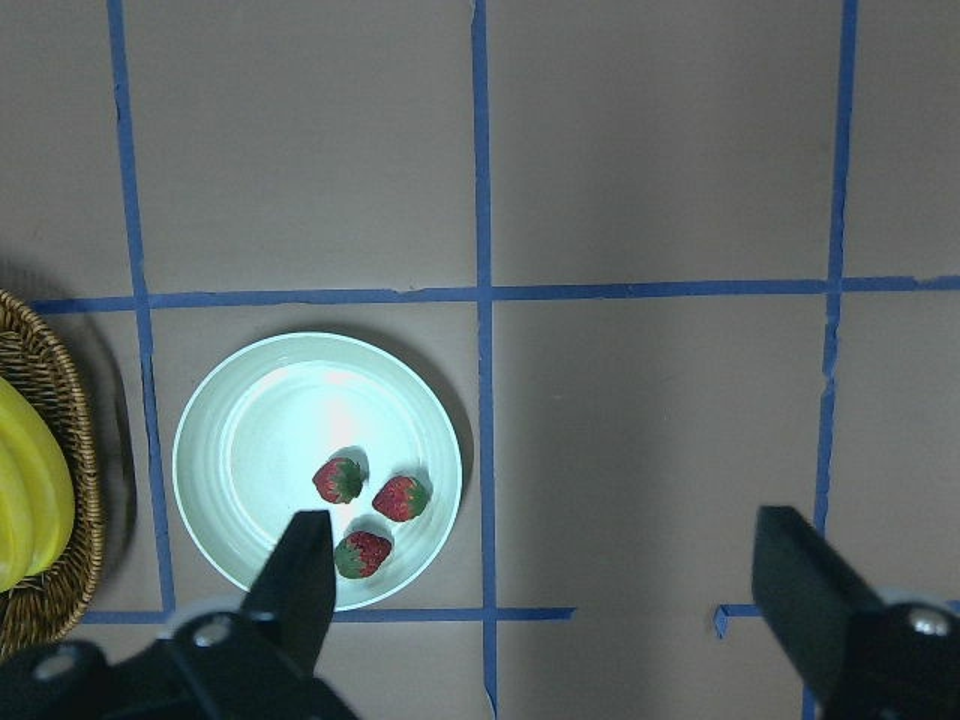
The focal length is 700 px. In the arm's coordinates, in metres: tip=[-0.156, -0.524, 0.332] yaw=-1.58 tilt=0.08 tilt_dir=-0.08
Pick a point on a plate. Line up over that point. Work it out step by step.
Plate: pixel (272, 426)
Where the gripper would land: (517, 355)
Offset right in the image ≈ -0.171 m
Offset up in the image ≈ -0.048 m
Image right, in the arm's axes = (cos(yaw), sin(yaw)) = (cos(-1.58), sin(-1.58)) = (-0.009, -1.000)
Image up, in the arm's axes = (-sin(yaw), cos(yaw)) = (1.000, -0.009)
Move = offset right · image right + offset up · image up = -0.171 · (-0.009, -1.000) + (-0.048) · (1.000, -0.009) = (-0.046, 0.171) m
Goal = tip + move = (-0.156, -0.524) + (-0.046, 0.171) = (-0.202, -0.353) m
Distance to move = √((-0.046)² + 0.171²) = 0.177 m
Lined up to begin with (within 0.02 m)? 0.177 ≥ 0.02, so no
